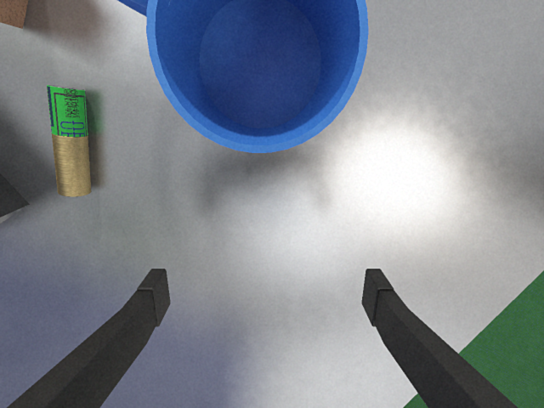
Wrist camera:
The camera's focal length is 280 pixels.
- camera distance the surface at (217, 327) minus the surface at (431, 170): 0.04 meters
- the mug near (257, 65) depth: 0.17 meters
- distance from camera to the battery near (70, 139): 0.17 meters
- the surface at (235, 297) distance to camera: 0.23 meters
